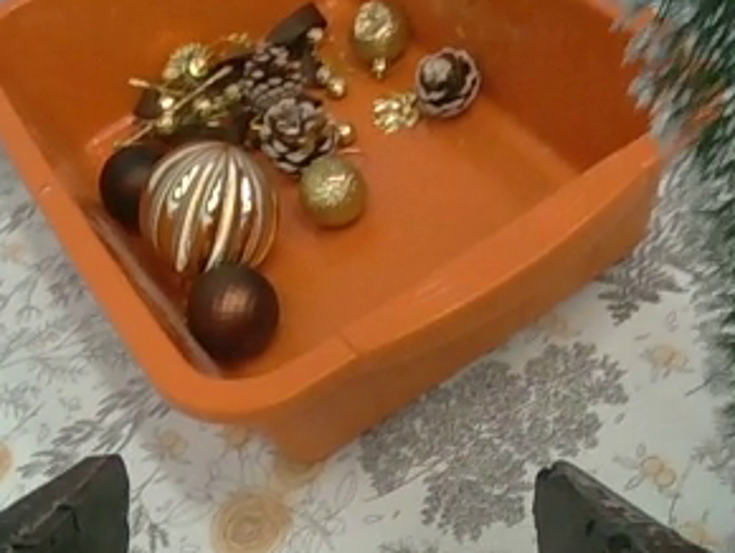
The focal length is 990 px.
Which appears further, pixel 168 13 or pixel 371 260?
pixel 168 13

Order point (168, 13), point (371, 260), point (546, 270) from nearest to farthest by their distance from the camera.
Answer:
1. point (546, 270)
2. point (371, 260)
3. point (168, 13)

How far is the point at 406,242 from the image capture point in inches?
21.71

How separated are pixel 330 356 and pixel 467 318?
0.06 meters

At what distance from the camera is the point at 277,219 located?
0.54 meters

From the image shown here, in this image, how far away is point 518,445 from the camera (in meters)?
0.46

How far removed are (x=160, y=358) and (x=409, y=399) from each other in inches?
5.32

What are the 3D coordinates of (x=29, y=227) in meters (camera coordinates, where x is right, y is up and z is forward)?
(-0.220, 0.032, 0.639)

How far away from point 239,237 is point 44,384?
0.475 feet

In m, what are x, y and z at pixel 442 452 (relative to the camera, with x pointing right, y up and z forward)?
(0.035, -0.084, 0.466)

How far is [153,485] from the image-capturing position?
0.49m

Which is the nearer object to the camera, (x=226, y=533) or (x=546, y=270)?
(x=546, y=270)

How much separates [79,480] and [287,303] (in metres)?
0.41

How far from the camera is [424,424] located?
479mm

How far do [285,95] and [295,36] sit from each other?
0.06 meters

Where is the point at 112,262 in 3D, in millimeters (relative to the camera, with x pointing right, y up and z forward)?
(-114, 6, 442)

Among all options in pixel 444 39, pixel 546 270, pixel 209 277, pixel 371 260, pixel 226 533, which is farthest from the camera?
pixel 444 39

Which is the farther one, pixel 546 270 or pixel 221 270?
pixel 221 270

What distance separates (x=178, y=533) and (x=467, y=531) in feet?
0.46

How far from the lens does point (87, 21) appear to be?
632mm

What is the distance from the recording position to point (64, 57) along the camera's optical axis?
2.078 feet

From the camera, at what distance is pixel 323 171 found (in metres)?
0.55

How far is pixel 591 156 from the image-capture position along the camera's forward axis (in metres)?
0.53
